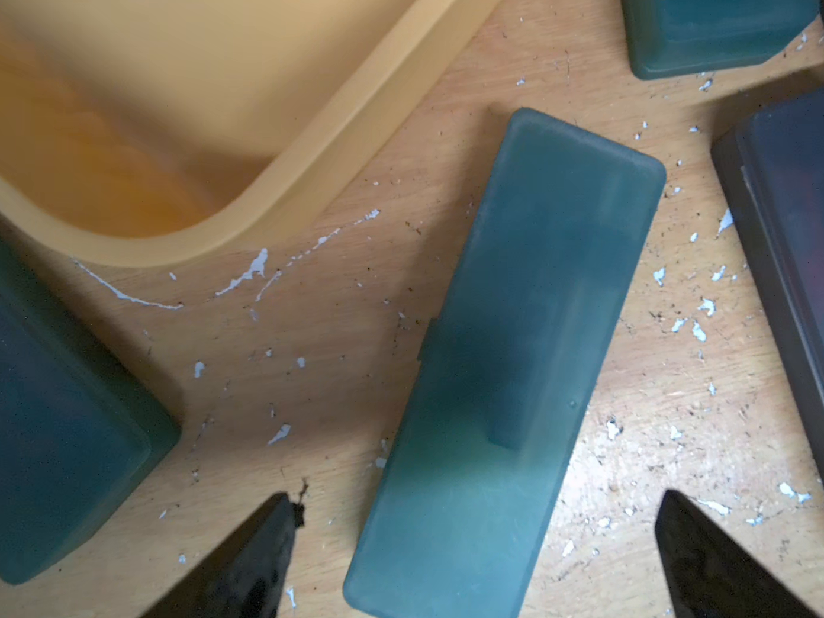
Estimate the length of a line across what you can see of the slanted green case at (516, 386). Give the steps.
Physical size ≈ 6.9 cm
Edges: (420, 354), (586, 410)
Size in pixels = √((586 - 420)² + (410 - 354)²) = 175 px
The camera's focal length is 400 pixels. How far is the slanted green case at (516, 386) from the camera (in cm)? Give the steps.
Depth = focal length · physical size / size in pixels = 400 · 6.9 / 175 = 15.8 cm
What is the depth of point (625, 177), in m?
0.160
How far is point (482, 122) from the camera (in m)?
0.182
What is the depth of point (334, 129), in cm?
10.9
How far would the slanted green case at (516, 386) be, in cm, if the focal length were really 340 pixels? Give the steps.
Depth = focal length · physical size / size in pixels = 340 · 6.9 / 175 = 13.4 cm
